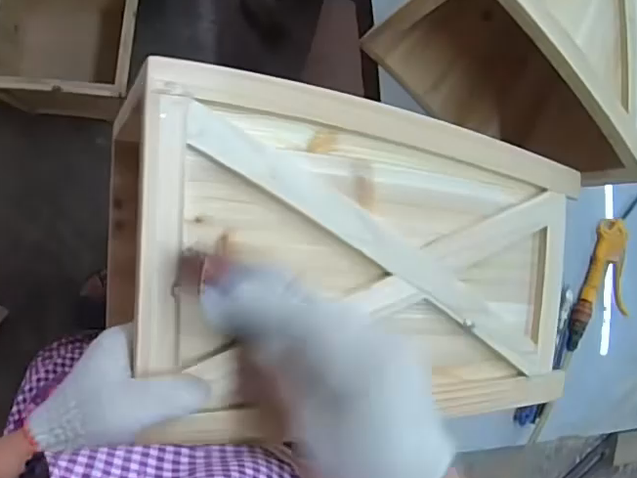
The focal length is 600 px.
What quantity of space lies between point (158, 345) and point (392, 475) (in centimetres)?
15.4

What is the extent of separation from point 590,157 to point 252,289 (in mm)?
526

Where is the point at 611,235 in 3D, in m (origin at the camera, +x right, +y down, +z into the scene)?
(0.408, -0.021, 0.759)

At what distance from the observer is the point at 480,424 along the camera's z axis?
725 mm

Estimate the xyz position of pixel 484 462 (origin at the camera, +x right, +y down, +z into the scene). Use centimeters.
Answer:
(23.5, 27.9, 74.4)

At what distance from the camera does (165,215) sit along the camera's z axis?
1.113ft

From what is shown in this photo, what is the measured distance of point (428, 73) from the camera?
66.0 centimetres

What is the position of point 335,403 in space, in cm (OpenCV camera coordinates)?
(1.0, 8.0, 29.1)

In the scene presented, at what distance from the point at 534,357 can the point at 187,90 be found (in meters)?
0.349

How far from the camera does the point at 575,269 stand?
0.749 metres

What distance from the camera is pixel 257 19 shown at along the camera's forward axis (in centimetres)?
128.7

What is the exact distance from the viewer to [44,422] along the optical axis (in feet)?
1.046

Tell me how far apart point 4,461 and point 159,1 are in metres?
1.175

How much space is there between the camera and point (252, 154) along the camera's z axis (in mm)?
361

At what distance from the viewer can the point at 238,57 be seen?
1.316 m

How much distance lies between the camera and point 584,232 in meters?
0.763
